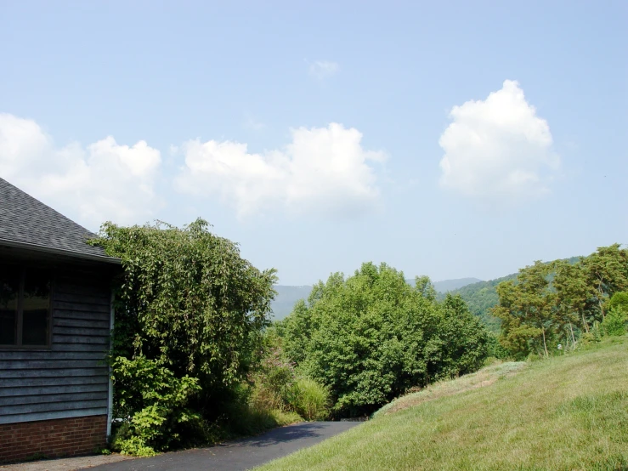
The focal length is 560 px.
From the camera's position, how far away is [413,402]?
58.4ft

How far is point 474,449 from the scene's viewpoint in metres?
7.38

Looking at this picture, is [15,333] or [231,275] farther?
[231,275]

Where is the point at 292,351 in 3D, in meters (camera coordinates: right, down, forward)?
(-2.07, 11.32, 54.31)

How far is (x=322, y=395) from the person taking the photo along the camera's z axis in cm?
2284

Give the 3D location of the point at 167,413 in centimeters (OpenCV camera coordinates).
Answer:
(-318, 388, 1212)

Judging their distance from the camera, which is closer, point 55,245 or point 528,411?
point 528,411

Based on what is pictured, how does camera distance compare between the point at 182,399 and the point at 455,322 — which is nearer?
the point at 182,399

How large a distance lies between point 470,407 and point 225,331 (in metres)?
5.52

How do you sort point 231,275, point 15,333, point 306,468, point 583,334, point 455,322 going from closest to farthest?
point 306,468, point 15,333, point 231,275, point 583,334, point 455,322

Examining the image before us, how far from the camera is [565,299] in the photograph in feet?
158

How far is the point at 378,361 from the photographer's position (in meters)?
38.0

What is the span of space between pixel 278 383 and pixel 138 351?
8831 mm

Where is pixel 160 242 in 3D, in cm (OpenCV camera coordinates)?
(-344, 16, 1246)

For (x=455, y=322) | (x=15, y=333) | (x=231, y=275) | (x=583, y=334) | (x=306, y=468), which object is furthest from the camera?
(x=455, y=322)

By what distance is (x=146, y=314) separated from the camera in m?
12.2

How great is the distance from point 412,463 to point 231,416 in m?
8.96

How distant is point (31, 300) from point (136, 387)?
2.87 meters

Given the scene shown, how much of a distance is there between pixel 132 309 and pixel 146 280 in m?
0.86

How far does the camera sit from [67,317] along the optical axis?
1123 cm

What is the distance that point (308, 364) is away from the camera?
42.6m

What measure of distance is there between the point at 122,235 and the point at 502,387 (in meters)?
10.1

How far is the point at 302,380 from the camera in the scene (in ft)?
77.1
